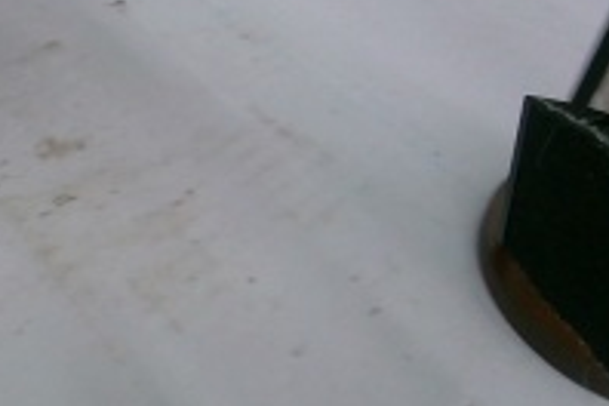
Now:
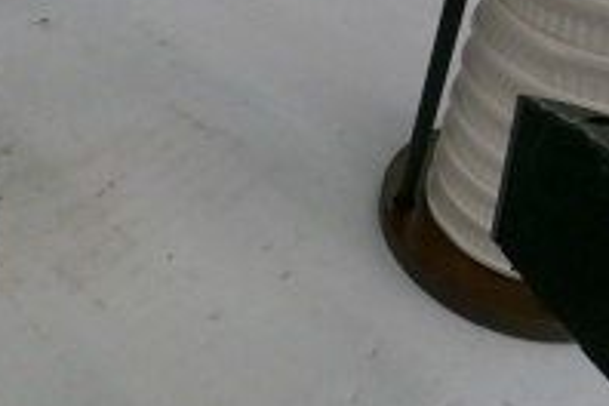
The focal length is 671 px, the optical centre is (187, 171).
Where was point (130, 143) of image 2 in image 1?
[210, 147]
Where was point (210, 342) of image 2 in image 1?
[293, 381]
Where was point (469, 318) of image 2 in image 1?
[576, 380]
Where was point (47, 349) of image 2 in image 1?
[120, 372]
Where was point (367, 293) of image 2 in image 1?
[463, 340]
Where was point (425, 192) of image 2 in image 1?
hidden
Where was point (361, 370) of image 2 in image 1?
out of view
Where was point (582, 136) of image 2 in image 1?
on the gripper
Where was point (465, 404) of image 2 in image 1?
out of view
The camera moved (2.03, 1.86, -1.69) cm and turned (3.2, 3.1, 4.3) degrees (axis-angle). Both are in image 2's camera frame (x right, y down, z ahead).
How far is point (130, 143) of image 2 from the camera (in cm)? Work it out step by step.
Match in image 1: (210, 147)
Lens distortion: small
With the camera's turn undone = (210, 147) rotated by (-3.2, -3.1, -4.3) degrees = (173, 184)
Disparity in x = 173 - 130 = 43 px
Pixels from centre = 173 - 187 = -14 px
Depth = (focal length * move right - pixels from centre * move ahead) / disparity = (671 * 2.03 - (-14) * (-1.69)) / 43 = (1362.13 - 23.66) / 43 = 1338.47 / 43 = 31.1 cm
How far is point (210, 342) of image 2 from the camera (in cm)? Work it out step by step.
Match in image 1: (293, 381)
Lens distortion: small
With the camera's turn undone = (293, 381) rotated by (-3.2, -3.1, -4.3) degrees = (275, 414)
Disparity in y = 414 - 342 = 72 px
Pixels from centre = 414 - 171 = 243 px
Depth = (focal length * move down - pixels from centre * move ahead) / disparity = (671 * 1.86 - 243 * (-1.69)) / 72 = (1248.06 - (-410.67)) / 72 = 1658.73 / 72 = 23.0 cm
